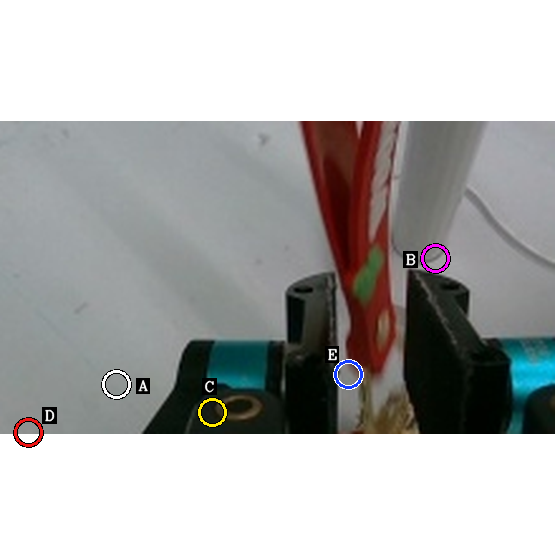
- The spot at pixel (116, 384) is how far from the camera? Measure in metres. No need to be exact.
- The depth is 0.20 m.
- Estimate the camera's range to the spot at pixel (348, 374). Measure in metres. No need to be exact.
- Its depth is about 0.18 m.
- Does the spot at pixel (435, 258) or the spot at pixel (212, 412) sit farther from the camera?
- The spot at pixel (435, 258) is more distant.
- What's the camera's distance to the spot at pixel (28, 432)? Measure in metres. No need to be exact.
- Estimated at 0.19 m.
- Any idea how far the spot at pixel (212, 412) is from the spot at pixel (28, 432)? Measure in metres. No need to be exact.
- Around 0.15 m.
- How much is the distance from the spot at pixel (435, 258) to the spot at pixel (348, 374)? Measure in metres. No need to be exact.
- It comes to 0.05 m.
